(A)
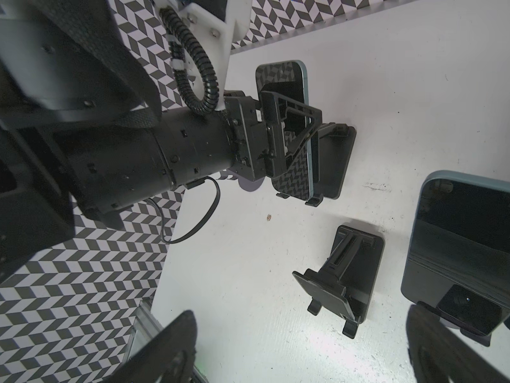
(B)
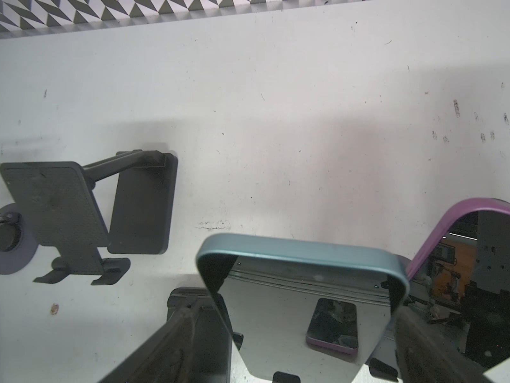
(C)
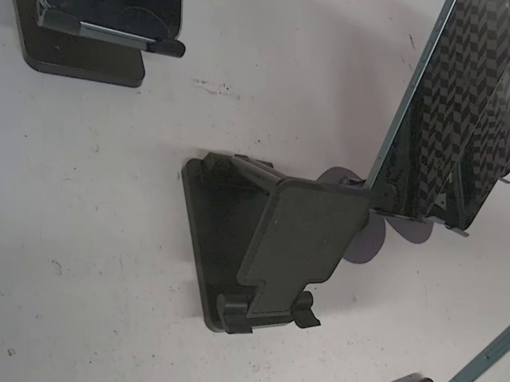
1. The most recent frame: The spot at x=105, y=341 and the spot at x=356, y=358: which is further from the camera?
the spot at x=356, y=358
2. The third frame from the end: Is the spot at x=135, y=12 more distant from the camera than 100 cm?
no
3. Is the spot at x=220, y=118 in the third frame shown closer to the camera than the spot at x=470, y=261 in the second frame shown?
no
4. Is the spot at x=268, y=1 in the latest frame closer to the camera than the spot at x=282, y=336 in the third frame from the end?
no
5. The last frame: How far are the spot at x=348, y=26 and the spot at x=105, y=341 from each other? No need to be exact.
40 cm
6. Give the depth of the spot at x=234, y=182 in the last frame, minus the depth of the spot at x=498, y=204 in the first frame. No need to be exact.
24 cm
